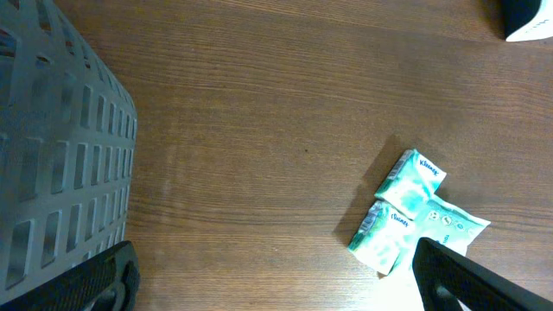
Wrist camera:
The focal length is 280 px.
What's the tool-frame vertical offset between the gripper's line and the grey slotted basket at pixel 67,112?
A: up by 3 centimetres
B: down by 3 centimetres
A

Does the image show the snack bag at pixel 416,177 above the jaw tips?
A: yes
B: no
A

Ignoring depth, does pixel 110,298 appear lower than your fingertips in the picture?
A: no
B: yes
B

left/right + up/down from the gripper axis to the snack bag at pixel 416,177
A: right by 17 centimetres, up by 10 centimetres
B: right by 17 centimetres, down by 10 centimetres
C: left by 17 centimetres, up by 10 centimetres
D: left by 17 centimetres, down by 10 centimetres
B

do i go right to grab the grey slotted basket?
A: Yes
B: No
B

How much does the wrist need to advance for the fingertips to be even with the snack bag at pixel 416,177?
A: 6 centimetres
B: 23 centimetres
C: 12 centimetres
B

